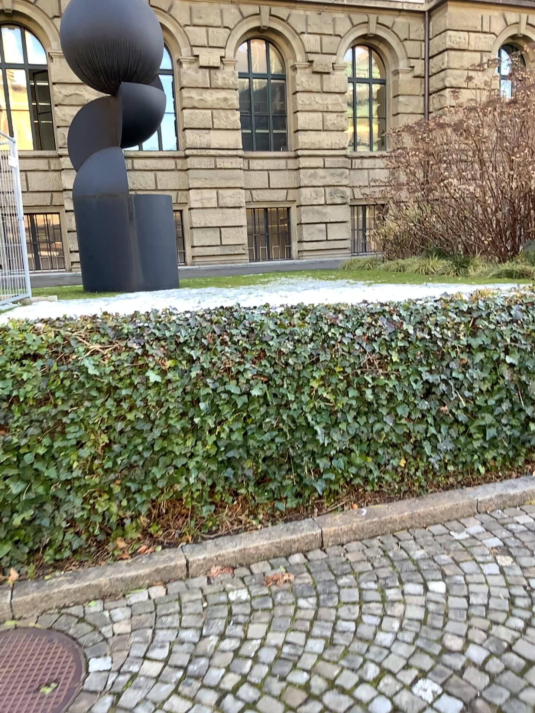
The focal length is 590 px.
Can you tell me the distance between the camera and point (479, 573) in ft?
9.30

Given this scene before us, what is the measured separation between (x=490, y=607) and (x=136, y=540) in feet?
5.73

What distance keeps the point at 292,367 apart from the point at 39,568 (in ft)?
5.45

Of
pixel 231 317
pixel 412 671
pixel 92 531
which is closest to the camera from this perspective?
pixel 412 671

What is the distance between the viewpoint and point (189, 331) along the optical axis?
10.7 ft

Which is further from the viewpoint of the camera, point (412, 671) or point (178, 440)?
point (178, 440)

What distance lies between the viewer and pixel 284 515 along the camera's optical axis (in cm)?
333

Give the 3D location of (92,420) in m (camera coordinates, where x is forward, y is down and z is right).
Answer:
(2.96, 0.36, -0.87)

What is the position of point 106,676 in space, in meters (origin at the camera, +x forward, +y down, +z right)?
(2.29, 1.27, -0.62)

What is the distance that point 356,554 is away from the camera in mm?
3055

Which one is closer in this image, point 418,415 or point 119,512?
point 119,512

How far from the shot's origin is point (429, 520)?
3.35 m

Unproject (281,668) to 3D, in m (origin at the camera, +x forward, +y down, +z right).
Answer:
(2.29, 1.24, 0.06)

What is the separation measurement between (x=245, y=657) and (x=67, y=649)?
76cm

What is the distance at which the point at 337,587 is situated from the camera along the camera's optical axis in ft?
9.12

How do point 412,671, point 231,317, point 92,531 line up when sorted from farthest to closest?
point 231,317, point 92,531, point 412,671

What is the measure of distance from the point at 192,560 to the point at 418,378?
170 cm

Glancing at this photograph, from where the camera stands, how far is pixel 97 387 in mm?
2971

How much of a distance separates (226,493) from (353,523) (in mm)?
734

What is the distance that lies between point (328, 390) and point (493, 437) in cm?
117

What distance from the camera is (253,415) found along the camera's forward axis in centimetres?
325

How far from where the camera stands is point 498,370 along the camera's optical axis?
378 centimetres
